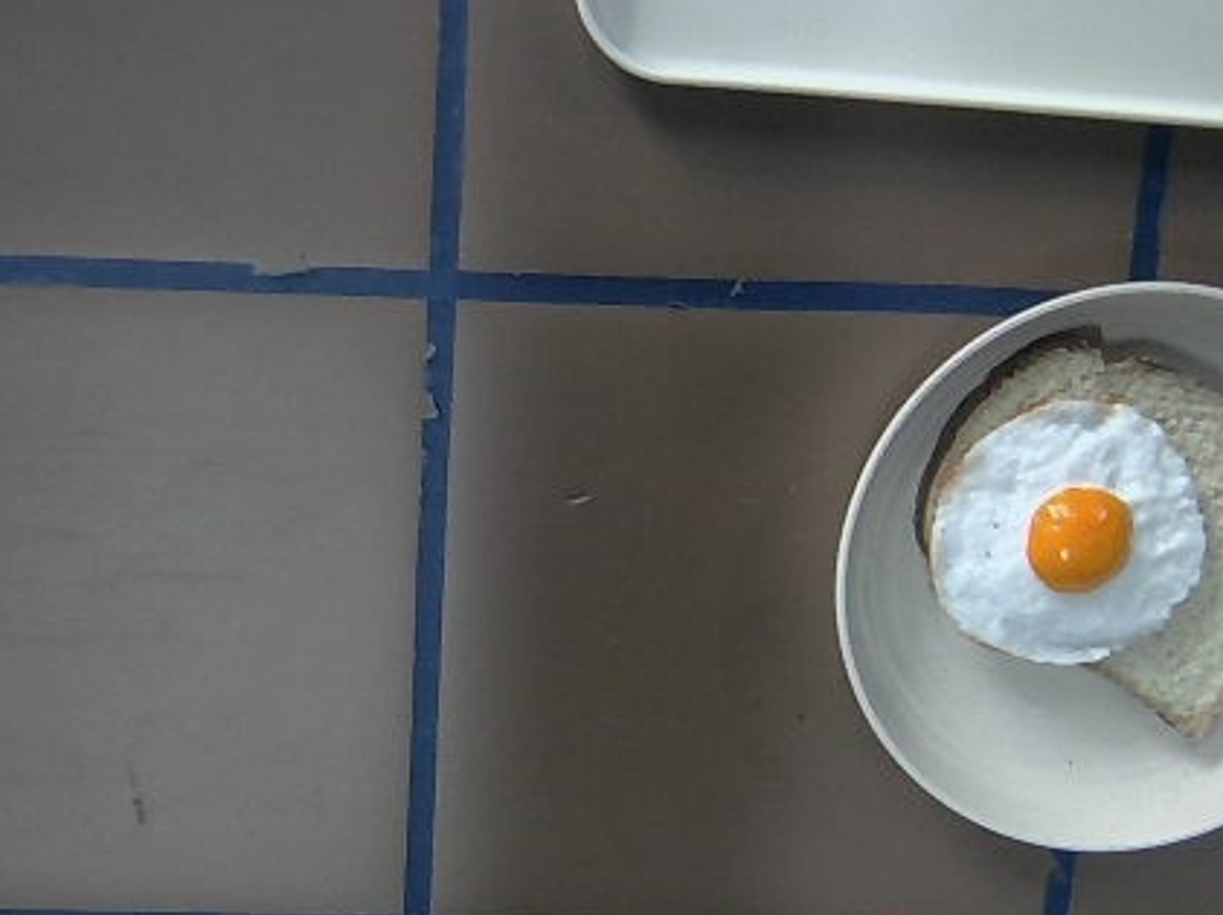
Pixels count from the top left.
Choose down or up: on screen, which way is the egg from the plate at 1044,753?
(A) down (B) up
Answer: (B)
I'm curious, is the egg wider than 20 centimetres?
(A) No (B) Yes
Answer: (A)
